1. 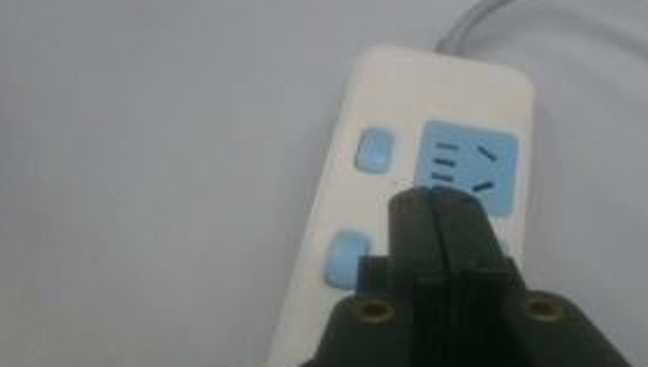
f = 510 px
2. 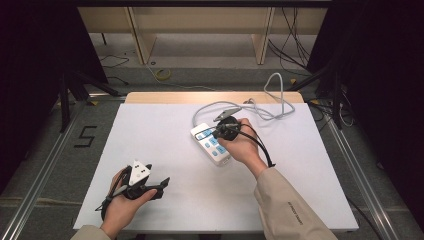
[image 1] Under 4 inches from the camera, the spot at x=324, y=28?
No

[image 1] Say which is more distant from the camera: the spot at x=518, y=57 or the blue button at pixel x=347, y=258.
The spot at x=518, y=57

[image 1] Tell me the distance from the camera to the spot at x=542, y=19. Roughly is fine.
10 inches

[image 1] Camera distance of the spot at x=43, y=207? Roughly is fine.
8 inches

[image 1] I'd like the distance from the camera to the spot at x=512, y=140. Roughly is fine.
7 inches

